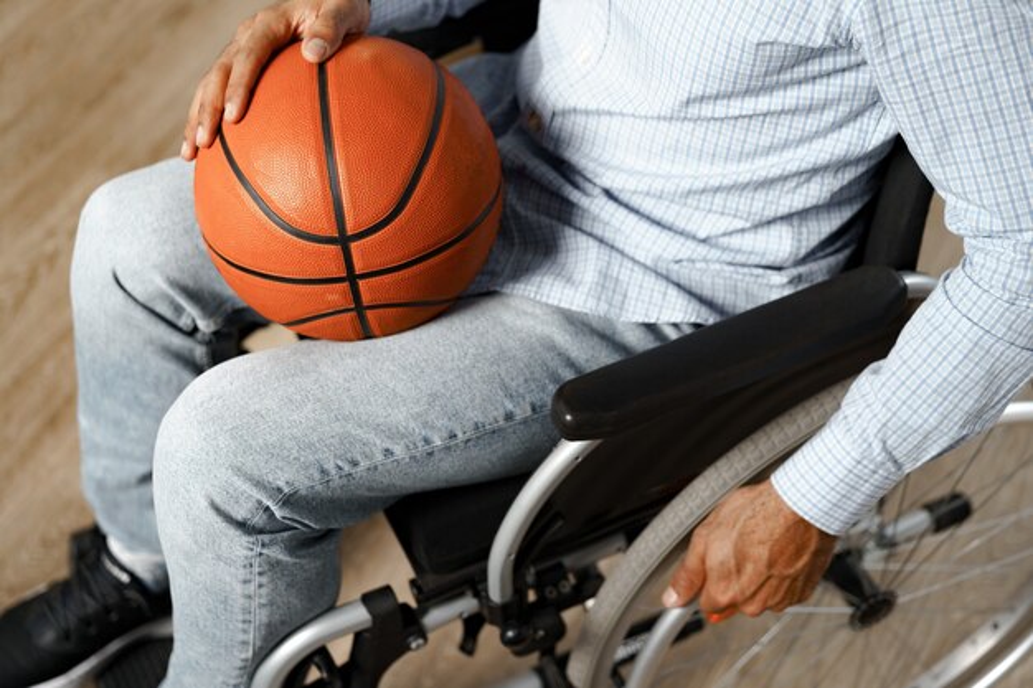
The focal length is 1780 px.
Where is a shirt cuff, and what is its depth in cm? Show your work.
Location: (834, 480)
Endpoints: (771, 480), (901, 479)
Apparent span = sqrt((901 - 771)**2 + (480 - 479)**2) = 130 px
Physical span ~ 10.2 cm
Distance from the camera = focal length * physical span / apparent span = 1780 * 10.2 / 130 = 139.7 cm
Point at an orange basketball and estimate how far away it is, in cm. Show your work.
Location: (350, 192)
Endpoints: (225, 278), (476, 106)
Apparent span = sqrt((476 - 225)**2 + (278 - 106)**2) = 304 px
Physical span ~ 23.6 cm
Distance from the camera = focal length * physical span / apparent span = 1780 * 23.6 / 304 = 138.2 cm
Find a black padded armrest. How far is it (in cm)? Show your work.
Location: (731, 355)
Endpoints: (553, 421), (906, 289)
Apparent span = sqrt((906 - 553)**2 + (421 - 289)**2) = 377 px
Physical span ~ 28.3 cm
Distance from the camera = focal length * physical span / apparent span = 1780 * 28.3 / 377 = 133.6 cm
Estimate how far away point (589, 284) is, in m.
1.506
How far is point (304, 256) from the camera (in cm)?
137.9
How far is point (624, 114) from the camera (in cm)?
150.1
